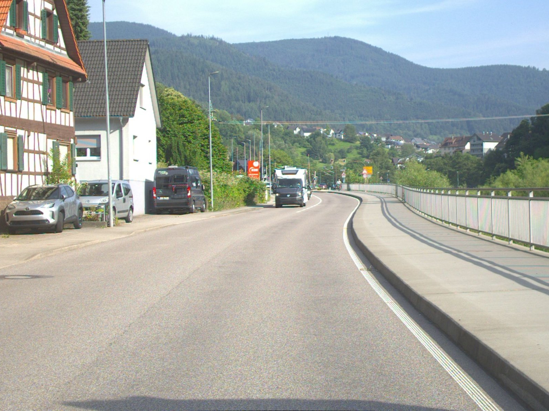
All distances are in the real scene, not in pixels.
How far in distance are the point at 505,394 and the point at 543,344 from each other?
131 centimetres

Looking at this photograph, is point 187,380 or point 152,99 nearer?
point 187,380

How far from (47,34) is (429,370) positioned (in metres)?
35.2

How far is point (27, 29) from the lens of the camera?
40691mm

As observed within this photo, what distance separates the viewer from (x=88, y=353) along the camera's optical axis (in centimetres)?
1082

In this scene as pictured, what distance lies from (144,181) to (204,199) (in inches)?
193

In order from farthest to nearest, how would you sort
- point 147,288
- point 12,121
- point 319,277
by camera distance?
point 12,121 > point 319,277 > point 147,288

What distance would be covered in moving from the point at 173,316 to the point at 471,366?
5009 mm

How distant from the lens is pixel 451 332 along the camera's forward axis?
12281mm

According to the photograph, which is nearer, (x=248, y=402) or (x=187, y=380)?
(x=248, y=402)

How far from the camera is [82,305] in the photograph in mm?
15466

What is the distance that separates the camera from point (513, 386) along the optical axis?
29.0 feet

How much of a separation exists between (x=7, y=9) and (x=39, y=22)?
2.83 m

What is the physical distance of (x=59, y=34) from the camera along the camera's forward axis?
44.6m

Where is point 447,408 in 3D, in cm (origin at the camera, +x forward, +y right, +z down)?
(821, 121, 141)

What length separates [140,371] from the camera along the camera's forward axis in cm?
981

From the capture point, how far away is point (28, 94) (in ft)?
133

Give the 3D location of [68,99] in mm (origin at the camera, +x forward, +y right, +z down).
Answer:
(44727, -7846, -3998)

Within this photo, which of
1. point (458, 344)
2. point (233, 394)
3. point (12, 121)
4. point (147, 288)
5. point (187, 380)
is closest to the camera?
point (233, 394)

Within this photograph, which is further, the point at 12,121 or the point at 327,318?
the point at 12,121

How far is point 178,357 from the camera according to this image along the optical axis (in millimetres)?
10721

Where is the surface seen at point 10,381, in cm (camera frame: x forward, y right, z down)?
(940, -211, 140)

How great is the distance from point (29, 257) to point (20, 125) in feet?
53.0
